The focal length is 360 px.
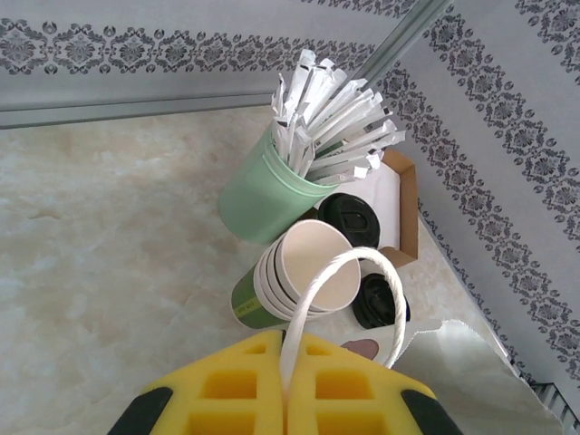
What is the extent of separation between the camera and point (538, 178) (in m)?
0.613

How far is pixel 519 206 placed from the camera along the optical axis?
0.646m

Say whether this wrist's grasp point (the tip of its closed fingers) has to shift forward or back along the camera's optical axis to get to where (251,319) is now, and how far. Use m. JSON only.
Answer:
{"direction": "forward", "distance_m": 0.302}

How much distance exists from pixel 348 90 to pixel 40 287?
1.226ft

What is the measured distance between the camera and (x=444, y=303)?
2.081 ft

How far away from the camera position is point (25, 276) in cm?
34.4

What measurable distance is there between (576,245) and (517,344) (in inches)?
9.54

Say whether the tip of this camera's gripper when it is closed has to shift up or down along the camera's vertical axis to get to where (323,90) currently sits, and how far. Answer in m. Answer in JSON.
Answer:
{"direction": "up", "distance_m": 0.175}

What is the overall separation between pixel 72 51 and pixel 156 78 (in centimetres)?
11.9

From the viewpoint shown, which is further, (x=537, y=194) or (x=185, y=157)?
(x=537, y=194)

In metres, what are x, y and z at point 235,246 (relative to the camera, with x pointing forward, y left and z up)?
(0.475, 0.065, -0.035)

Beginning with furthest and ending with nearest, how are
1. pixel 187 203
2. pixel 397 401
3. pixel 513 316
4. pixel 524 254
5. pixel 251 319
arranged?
1. pixel 513 316
2. pixel 524 254
3. pixel 187 203
4. pixel 251 319
5. pixel 397 401

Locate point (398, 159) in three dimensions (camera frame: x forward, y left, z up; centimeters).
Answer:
(67.1, -21.5, 11.6)

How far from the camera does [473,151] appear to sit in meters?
0.682

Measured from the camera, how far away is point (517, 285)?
0.684m

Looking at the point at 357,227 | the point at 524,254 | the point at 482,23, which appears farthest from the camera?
the point at 524,254

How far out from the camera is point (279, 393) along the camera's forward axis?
0.206 feet

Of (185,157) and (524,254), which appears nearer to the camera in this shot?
(185,157)

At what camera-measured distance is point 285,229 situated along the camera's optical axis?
470 mm

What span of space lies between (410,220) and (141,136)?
44.7cm

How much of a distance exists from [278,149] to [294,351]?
0.295m

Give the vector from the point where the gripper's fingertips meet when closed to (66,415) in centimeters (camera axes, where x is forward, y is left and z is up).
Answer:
(22.0, 19.5, -14.0)

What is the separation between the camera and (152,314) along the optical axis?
0.386 metres

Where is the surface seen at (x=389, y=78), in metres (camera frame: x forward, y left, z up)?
(0.768, -0.228, 0.308)

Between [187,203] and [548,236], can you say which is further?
[548,236]

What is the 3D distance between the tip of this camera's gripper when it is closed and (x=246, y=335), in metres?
0.354

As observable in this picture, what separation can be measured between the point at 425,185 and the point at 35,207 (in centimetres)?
69.9
